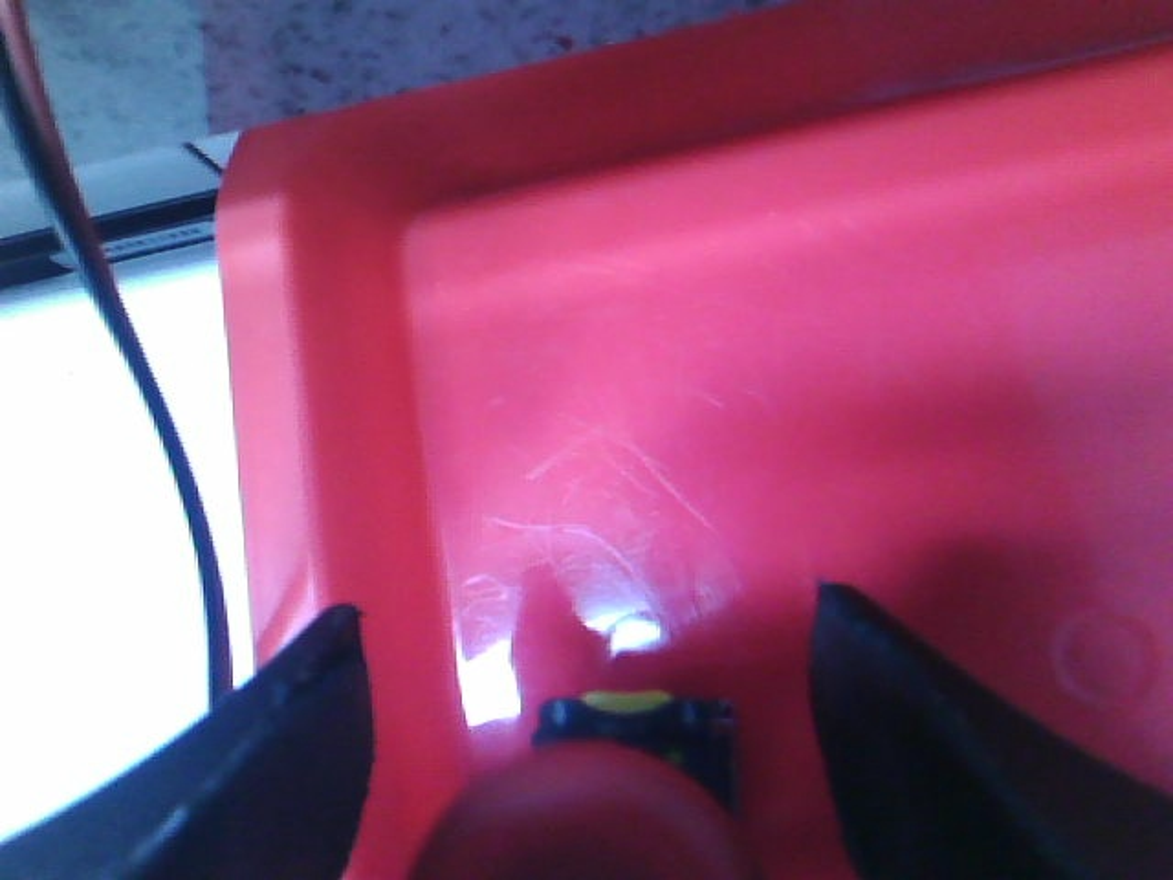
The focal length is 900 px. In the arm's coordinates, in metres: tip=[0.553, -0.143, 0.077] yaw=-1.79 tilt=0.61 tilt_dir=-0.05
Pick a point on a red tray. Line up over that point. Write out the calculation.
Red tray: at (770, 330)
Where the gripper would land: (635, 658)
Error right in the image ~ 0.028 m
Error up in the image ~ 0.059 m
Image right, in the arm's axes = (cos(yaw), sin(yaw)) = (cos(-1.79), sin(-1.79)) = (-0.217, -0.976)
Image up, in the arm's axes = (-sin(yaw), cos(yaw)) = (0.976, -0.217)
Move = error right * image right + error up * image up = 0.028 * (-0.217, -0.976) + 0.059 * (0.976, -0.217) = (0.052, -0.040) m
Target = tip + move = (0.553, -0.143) + (0.052, -0.040) = (0.605, -0.183) m
Distance to move = sqrt(0.052**2 + (-0.040)**2) = 0.066 m
Lined up before moving (within 0.02 m)? 0.066 >= 0.02, so no
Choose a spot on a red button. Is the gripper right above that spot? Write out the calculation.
Red button: at (583, 814)
Where the gripper would land: (635, 658)
Error right in the image ~ -0.006 m
Error up in the image ~ -0.022 m
Image right, in the arm's axes = (cos(yaw), sin(yaw)) = (cos(-1.79), sin(-1.79)) = (-0.217, -0.976)
Image up, in the arm's axes = (-sin(yaw), cos(yaw)) = (0.976, -0.217)
Move = error right * image right + error up * image up = -0.006 * (-0.217, -0.976) + (-0.022) * (0.976, -0.217) = (-0.020, 0.011) m
Target = tip + move = (0.553, -0.143) + (-0.020, 0.011) = (0.533, -0.132) m
Distance to move = sqrt((-0.020)**2 + 0.011**2) = 0.023 m
Lined up (within 0.02 m)? 0.023 >= 0.02, so no
